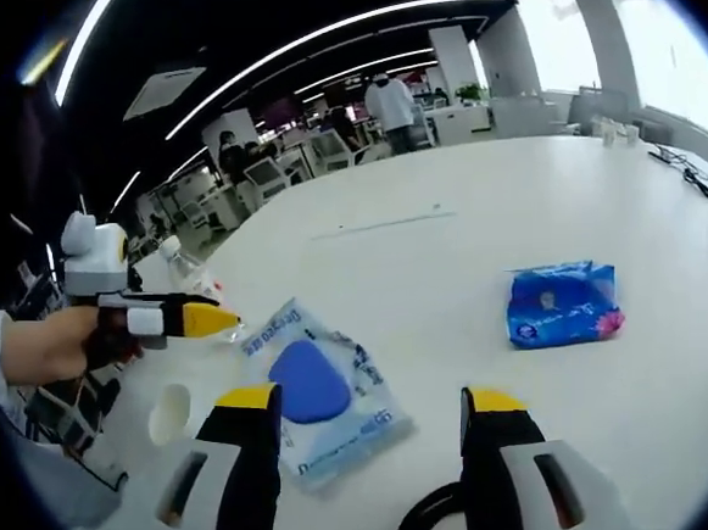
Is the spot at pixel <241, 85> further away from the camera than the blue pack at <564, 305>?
yes
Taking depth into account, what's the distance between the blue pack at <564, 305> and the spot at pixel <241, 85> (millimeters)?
approximately 6145 mm
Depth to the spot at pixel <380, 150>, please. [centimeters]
approximately 272 cm
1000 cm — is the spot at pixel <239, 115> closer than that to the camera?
yes
